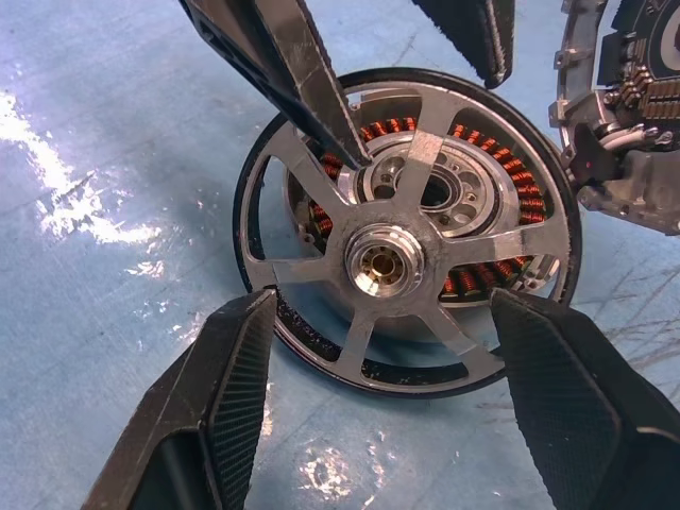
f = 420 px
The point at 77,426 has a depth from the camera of 11 cm.
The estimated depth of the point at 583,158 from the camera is 12 cm.
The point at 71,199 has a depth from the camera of 16 cm.
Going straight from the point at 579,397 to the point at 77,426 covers 12 cm.
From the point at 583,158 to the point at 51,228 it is 18 cm.
